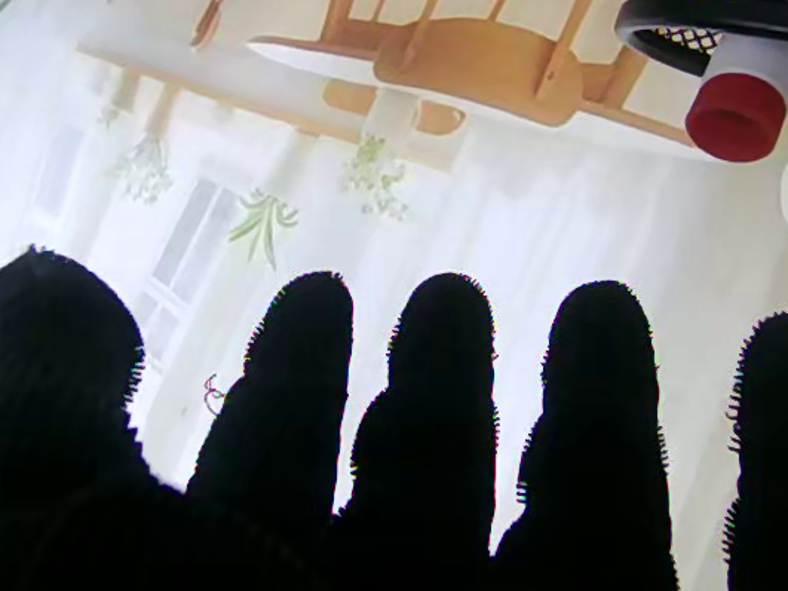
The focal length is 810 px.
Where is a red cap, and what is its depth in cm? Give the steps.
Location: (735, 119)
Edge pixels: (696, 96), (778, 138)
Size in pixels = sqrt((778 - 696)**2 + (138 - 96)**2) = 92 px
Actual size ~ 1.4 cm
Distance from the camera = focal length * actual size / size in pixels = 810 * 1.4 / 92 = 12.3 cm
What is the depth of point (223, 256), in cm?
63.9
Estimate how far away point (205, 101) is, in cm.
72.3
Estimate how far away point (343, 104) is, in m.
0.607
